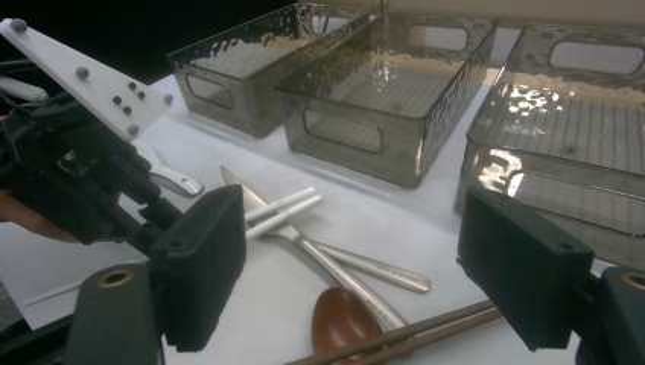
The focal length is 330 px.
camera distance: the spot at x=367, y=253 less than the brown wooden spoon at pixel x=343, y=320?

no

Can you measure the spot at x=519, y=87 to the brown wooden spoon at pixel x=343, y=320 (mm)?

Straight line: 381 mm.

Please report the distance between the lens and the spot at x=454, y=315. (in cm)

20.4 cm.

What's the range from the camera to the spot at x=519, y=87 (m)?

Its depth is about 0.418 m.

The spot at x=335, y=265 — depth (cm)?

It's 24.3 cm away.

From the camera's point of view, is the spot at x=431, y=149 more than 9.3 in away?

yes

